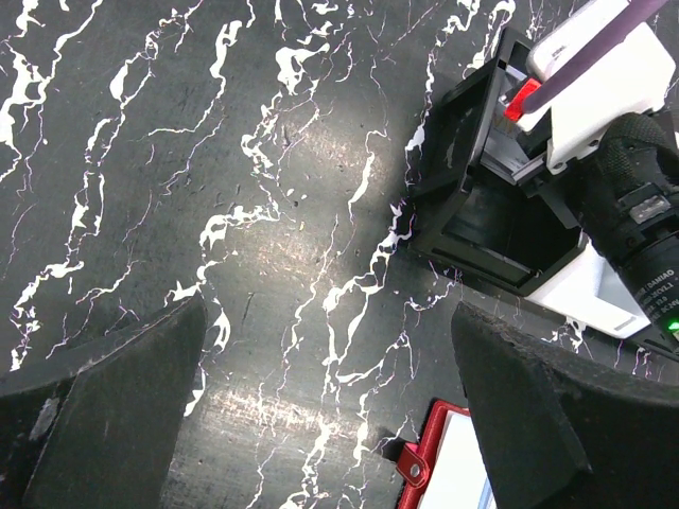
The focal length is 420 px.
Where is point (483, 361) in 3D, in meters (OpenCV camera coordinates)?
(0.043, 0.030, 0.119)

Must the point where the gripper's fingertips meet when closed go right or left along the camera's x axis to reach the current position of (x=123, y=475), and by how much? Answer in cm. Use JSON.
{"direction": "left", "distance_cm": 4.6}

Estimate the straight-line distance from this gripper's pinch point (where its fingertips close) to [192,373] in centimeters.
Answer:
5.0

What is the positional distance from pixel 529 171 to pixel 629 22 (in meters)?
0.090

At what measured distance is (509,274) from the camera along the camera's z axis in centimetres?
34.7

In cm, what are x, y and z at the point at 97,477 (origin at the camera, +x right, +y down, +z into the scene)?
(-4.7, 4.4, 8.3)

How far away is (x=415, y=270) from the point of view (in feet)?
1.189

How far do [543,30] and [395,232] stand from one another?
0.923 feet

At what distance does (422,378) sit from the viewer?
357 mm

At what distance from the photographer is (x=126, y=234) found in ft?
0.967

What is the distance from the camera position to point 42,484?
0.226 feet

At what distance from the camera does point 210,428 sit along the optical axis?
302mm

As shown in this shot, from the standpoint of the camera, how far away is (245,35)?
33.2 cm

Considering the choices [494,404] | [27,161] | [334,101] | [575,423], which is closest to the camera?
[575,423]

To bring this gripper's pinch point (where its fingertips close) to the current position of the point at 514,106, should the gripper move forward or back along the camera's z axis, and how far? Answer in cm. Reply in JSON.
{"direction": "forward", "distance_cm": 4.5}

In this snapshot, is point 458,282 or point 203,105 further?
point 458,282

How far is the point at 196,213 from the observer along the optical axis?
311 millimetres

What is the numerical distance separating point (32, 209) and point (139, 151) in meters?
0.080

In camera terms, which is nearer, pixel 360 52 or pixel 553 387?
pixel 553 387

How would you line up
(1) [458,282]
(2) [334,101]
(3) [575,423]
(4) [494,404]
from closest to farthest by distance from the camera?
1. (3) [575,423]
2. (4) [494,404]
3. (2) [334,101]
4. (1) [458,282]

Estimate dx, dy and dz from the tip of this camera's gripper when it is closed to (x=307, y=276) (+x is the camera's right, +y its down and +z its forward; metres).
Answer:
(-0.018, -0.004, 0.183)

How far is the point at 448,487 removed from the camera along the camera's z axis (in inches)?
13.57

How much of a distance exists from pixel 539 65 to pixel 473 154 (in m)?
0.105

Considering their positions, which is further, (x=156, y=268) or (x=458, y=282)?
(x=458, y=282)

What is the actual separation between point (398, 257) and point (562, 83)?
19.7 centimetres

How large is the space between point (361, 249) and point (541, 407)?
267mm

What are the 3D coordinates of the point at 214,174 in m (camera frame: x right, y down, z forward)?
(-0.089, -0.063, 0.317)
